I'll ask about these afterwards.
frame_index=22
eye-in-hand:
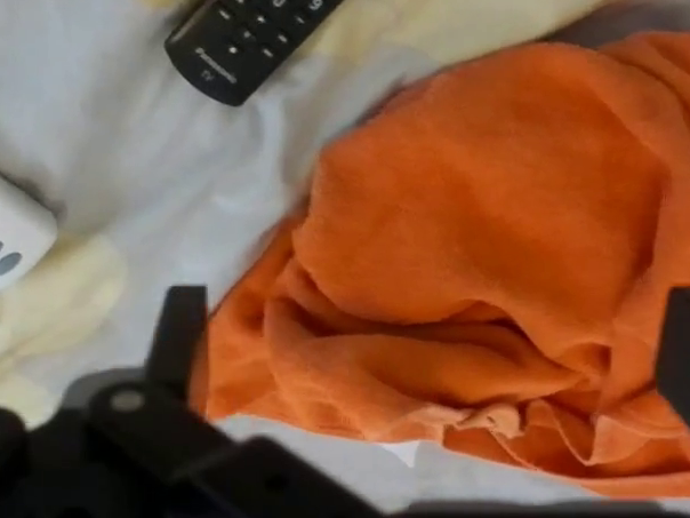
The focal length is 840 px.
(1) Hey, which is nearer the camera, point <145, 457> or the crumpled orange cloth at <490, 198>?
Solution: Point <145, 457> is nearer the lens.
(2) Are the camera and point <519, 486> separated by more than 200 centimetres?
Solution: No
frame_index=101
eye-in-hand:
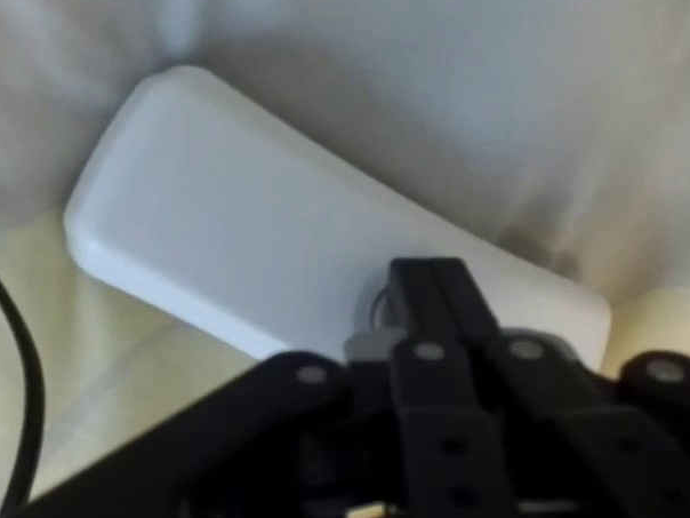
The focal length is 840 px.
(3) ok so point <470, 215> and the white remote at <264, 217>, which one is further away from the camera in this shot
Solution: Looks like point <470, 215>.
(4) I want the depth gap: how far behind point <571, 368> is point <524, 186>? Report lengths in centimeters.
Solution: Depth difference is 7.5 centimetres.
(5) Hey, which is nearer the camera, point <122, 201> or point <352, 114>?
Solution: Should be point <122, 201>.
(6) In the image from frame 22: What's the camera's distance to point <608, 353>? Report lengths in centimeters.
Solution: Roughly 46.2 centimetres from the viewpoint.
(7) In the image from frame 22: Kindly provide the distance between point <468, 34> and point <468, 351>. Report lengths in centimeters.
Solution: I'd say 15.9 centimetres.
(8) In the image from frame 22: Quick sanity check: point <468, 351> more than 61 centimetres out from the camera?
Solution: No
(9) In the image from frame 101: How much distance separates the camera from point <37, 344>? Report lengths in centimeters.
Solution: Maybe 17.8 centimetres.
